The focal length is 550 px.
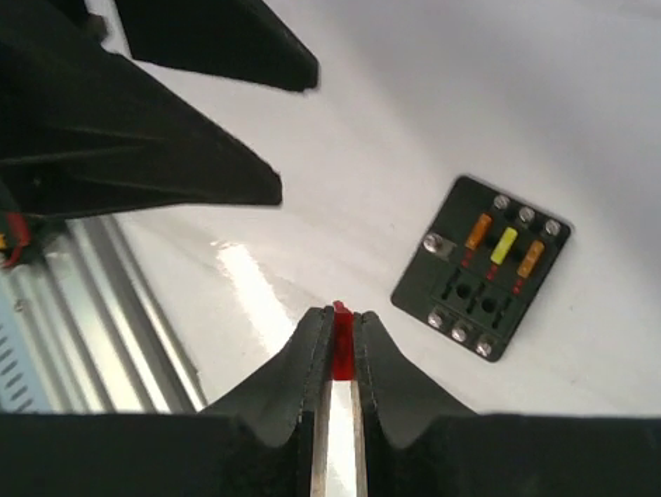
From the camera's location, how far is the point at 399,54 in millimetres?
342

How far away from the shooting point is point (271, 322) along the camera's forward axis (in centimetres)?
35.1

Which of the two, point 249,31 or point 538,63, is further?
point 538,63

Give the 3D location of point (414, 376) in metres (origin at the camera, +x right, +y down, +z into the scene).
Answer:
(0.015, 0.022, 0.094)

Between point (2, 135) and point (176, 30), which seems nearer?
point (2, 135)

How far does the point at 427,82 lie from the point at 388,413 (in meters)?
0.288

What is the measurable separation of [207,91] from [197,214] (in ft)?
0.288

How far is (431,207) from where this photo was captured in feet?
1.055

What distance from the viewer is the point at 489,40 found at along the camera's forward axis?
1.055ft

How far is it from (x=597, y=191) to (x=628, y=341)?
0.080 metres

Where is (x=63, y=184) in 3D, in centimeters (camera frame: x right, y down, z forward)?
(-8.0, -1.9, 16.8)

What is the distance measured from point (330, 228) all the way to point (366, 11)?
5.58 inches

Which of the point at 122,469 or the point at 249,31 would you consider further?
the point at 249,31

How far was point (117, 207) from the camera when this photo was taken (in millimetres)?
171

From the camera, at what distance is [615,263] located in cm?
28.1

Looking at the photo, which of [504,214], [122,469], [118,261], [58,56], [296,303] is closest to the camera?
[122,469]

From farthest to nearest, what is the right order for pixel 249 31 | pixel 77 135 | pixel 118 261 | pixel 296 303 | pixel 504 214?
pixel 118 261, pixel 296 303, pixel 504 214, pixel 249 31, pixel 77 135

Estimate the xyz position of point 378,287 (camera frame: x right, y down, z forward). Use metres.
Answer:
(0.028, 0.023, 0.328)

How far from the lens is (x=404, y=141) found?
1.093 feet

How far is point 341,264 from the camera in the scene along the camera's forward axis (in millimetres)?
338

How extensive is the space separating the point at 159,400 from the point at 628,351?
291 mm

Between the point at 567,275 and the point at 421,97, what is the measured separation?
135 mm

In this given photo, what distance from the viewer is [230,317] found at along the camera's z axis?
36.3 cm
